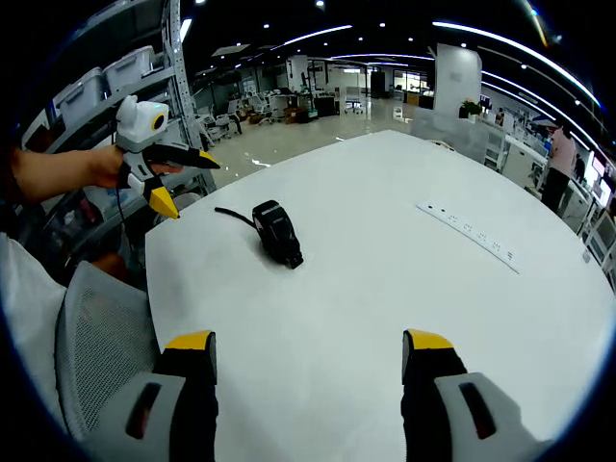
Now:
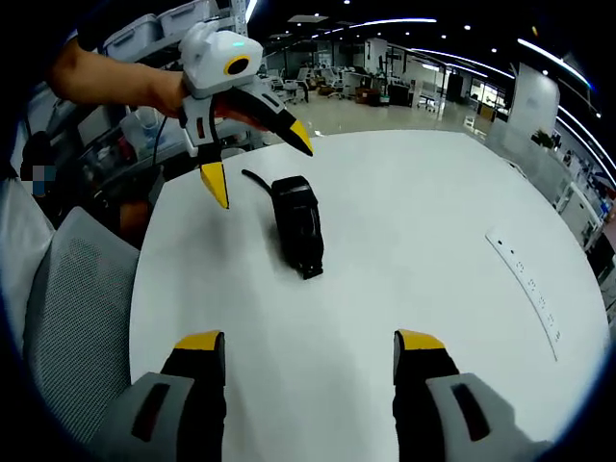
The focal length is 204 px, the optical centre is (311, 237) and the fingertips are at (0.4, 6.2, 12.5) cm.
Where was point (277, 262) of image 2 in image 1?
[269, 263]
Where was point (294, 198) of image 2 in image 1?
[272, 215]
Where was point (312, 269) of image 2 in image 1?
[295, 260]
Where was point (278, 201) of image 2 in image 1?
[261, 220]
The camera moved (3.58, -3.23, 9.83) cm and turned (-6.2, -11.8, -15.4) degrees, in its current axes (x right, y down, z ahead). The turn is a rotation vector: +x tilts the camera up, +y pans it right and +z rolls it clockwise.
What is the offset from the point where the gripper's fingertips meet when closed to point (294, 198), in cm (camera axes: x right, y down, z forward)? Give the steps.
In image 1: (272, 215)
Lens distortion: small
With the camera's turn undone = (272, 215) rotated by (6.2, 11.8, 15.4) degrees = (324, 189)
Parallax in x = 324 − 294 = 30 px
Pixels from centre = 324 − 311 = 13 px
Depth = (focal length × move right − pixels from centre × move ahead) / parallax = (204 × 3.58 − 13 × 9.83) / 30 = (730.32 − 127.79) / 30 = 602.53 / 30 = 20.1 cm
Right of the camera = (x − centre x) × depth / focal length = (294 − 311) × 20.1 / 204 = -1.7 cm
Down from the camera = (y − centre y) × depth / focal length = (198 − 237) × 20.1 / 204 = -3.8 cm
From the fingertips = (right, down, depth) − fingertips = (-1.7, -3.8, 20.1) − (0.4, 6.2, 12.5) = (-2.1, -10.0, 7.6) cm
If I closed now, would that point be between the fingertips? no
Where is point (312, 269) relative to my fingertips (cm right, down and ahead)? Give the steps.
In image 1: (295, 260)
Lens distortion: small
With the camera's turn undone = (295, 260) rotated by (6.2, 11.8, 15.4) degrees = (334, 239)
Parallax in y = 239 − 269 = -30 px
Pixels from centre = 239 − 237 = 2 px
Depth = (focal length × move down − pixels from centre × move ahead) / parallax = (204 × (-3.23) − 2 × 9.83) / (-30) = (-658.92 − 19.66) / (-30) = -678.58 / (-30) = 22.6 cm
Right of the camera = (x − centre x) × depth / focal length = (312 − 311) × 22.6 / 204 = 0.1 cm
Down from the camera = (y − centre y) × depth / focal length = (269 − 237) × 22.6 / 204 = 3.5 cm
From the fingertips = (right, down, depth) − fingertips = (0.1, 3.5, 22.6) − (0.4, 6.2, 12.5) = (-0.3, -2.7, 10.1) cm
If I closed now, would that point be between the fingertips? no
